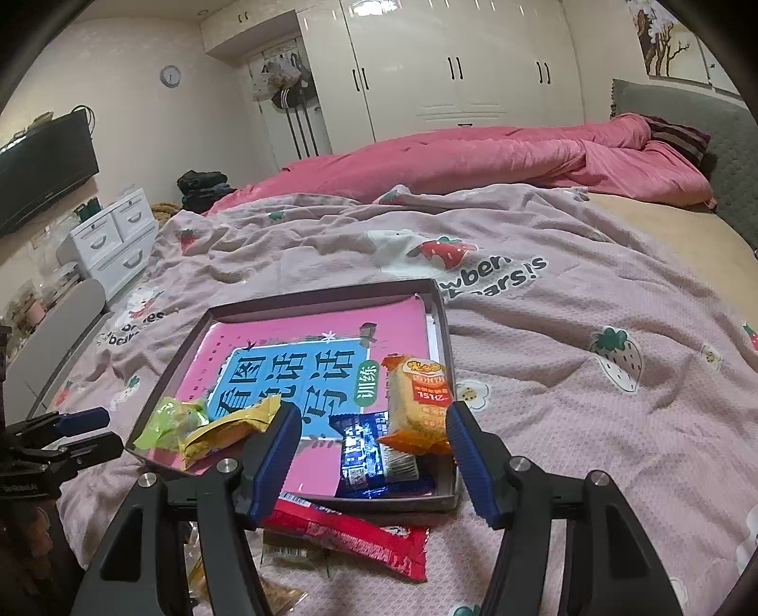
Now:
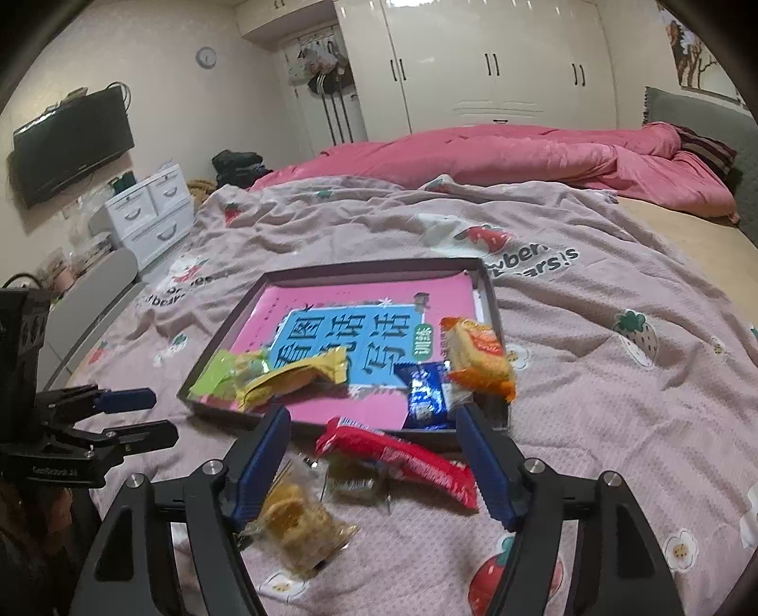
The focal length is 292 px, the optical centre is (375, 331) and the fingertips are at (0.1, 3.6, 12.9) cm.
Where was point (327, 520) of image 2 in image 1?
[264, 586]
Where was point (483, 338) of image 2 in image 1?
[427, 383]
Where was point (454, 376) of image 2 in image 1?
[385, 441]
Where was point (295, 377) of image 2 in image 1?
[228, 432]
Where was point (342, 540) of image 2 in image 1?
[284, 604]
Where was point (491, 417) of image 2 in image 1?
[436, 481]
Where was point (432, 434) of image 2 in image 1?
[366, 502]
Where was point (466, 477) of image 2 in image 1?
[412, 544]
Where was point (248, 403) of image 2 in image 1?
[188, 458]
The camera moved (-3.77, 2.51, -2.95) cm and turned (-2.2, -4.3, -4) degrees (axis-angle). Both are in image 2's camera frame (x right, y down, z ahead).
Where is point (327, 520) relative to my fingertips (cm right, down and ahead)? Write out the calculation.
Match in image 1: (264, 586)
Lens distortion: too large to triangulate
Estimated depth ≈ 15.0 cm
Right of the camera ≈ -2.9 cm
Down from the camera ≈ 11.6 cm
From the fingertips = (right, down, depth) - fingertips = (-2.9, 11.6, 15.0) - (0.1, 3.6, 12.9) = (-3.0, 8.0, 2.1) cm
If I closed now, would that point be between the fingertips? no
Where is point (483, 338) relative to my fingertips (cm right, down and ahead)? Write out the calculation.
Match in image 1: (427, 383)
Lens distortion: small
Corrected for the turn = (427, 383) rotated by (2.2, 4.3, 4) degrees = (446, 377)
Disparity in y = 377 - 338 = 39 px
Pixels from centre = 377 - 331 = 46 px
Depth = (focal length * move down - pixels from centre * move ahead) / disparity = (292 * 2.51 - 46 * (-2.95)) / 39 = (732.92 - (-135.7)) / 39 = 868.62 / 39 = 22.3 cm
Right of the camera ≈ 8.7 cm
Down from the camera ≈ 0.6 cm
From the fingertips = (right, down, depth) - fingertips = (8.7, 0.6, 22.3) - (0.1, 3.6, 12.9) = (8.6, -3.0, 9.4) cm
If I closed now, would that point be between the fingertips? no
